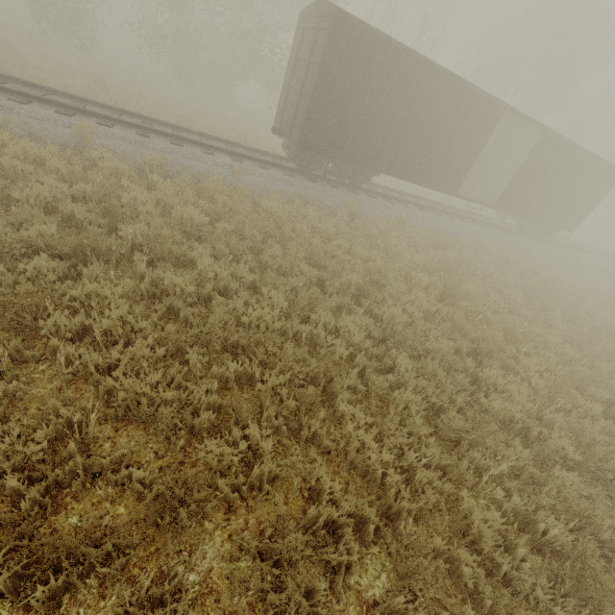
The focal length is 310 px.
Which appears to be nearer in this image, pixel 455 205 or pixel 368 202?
pixel 368 202

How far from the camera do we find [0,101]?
802 cm

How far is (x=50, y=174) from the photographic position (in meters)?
6.44

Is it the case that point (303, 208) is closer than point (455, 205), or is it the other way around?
point (303, 208)

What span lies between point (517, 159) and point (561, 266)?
23.2ft

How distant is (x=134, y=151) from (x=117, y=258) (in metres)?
5.16

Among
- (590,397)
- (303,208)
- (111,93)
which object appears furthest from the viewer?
(111,93)

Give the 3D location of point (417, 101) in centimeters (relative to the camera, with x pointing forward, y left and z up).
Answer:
(1085, -388, 727)

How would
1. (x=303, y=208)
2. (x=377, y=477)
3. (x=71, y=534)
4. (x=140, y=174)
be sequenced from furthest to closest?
(x=303, y=208) > (x=140, y=174) > (x=377, y=477) > (x=71, y=534)

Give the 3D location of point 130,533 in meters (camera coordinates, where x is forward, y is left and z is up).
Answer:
(2.56, 1.48, -1.88)

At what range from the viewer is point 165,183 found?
8008 mm

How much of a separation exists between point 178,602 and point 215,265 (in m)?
4.31

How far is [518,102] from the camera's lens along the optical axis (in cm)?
3011

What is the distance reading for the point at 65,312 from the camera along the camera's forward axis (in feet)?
12.5

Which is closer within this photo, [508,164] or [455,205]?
[508,164]

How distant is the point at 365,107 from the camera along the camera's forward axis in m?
10.4

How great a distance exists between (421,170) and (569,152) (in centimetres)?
815

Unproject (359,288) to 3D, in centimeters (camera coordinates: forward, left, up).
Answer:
(684, -116, 42)

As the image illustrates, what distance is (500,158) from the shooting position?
17.6 meters

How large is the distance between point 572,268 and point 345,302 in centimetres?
1858

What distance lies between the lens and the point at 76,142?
8078 mm

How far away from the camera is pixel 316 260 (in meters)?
7.72
